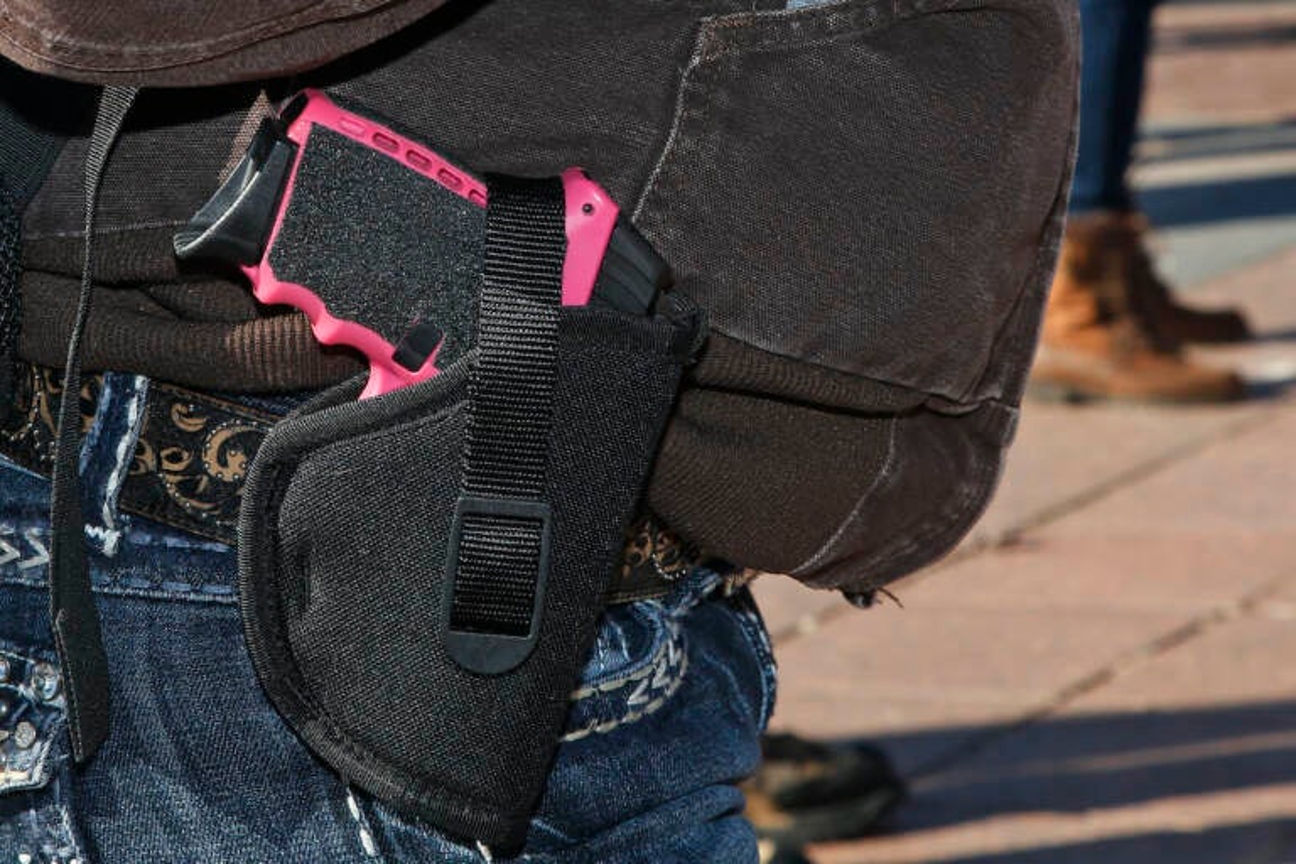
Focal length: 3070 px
(1) Before I pick it up, is the pink pistol grip located at (x=463, y=184) wider than 4.6 cm? Return a boolean.
Solution: true
(2) Whats the length of the black drawstring cord located at (x=64, y=488)
[cm] Number only.
Solution: 18.6
(3) Actual length of the black plastic buckle located at (x=481, y=638), please. [cm] Number only.
Solution: 4.9
(4) Next: overall length of the pink pistol grip located at (x=463, y=184). [cm] Number only.
Solution: 10.2
(5) Is it the pink handgun located at (x=392, y=238) or the brown leather boot located at (x=1114, y=331) that's farther from the camera?
Solution: brown leather boot
(6) Is the breadth of the black plastic buckle located at (x=481, y=638) smaller than 5.7 cm? Return a boolean.
Solution: true
